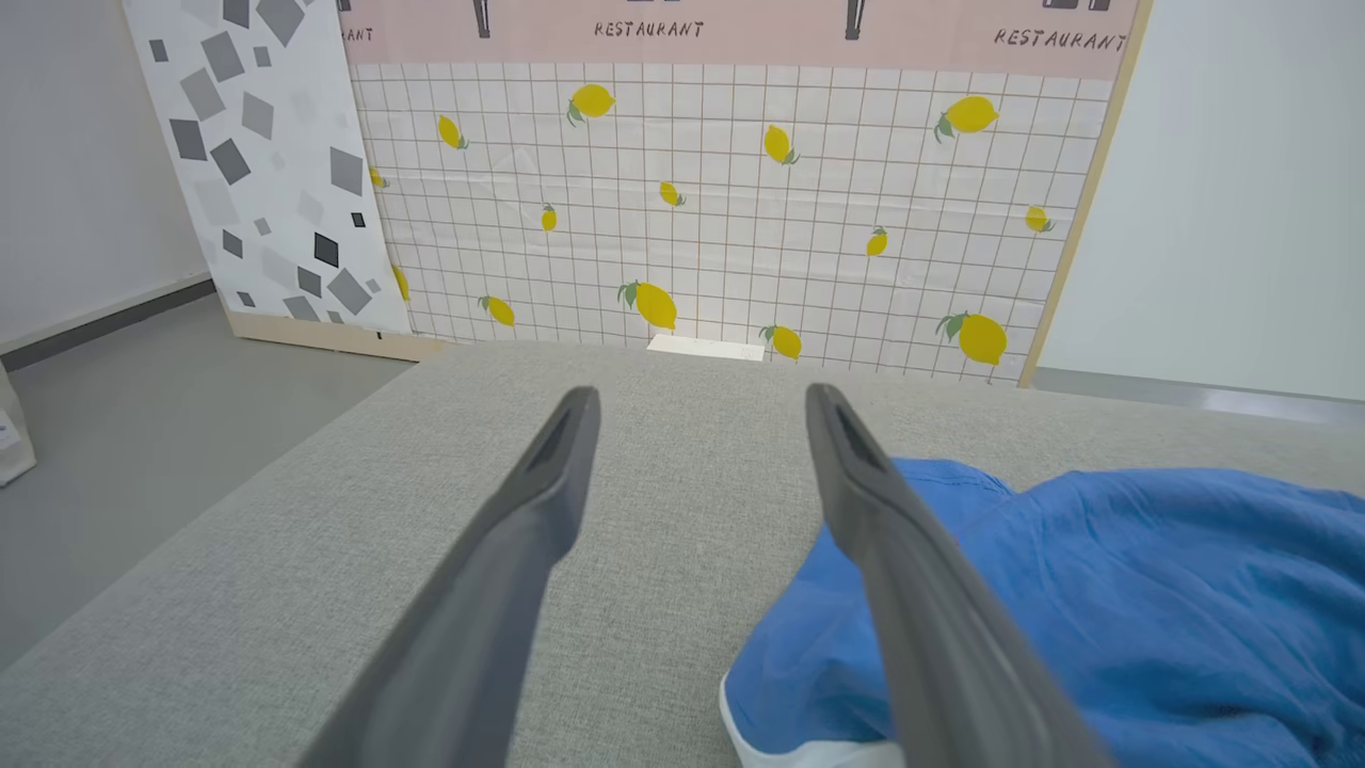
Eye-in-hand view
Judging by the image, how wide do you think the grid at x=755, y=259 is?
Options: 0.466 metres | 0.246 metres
0.466 metres
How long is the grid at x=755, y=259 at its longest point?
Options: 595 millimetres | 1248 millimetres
1248 millimetres
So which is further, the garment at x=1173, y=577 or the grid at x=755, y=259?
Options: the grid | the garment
the grid
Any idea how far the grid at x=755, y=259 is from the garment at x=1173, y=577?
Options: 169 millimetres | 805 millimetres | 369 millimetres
805 millimetres
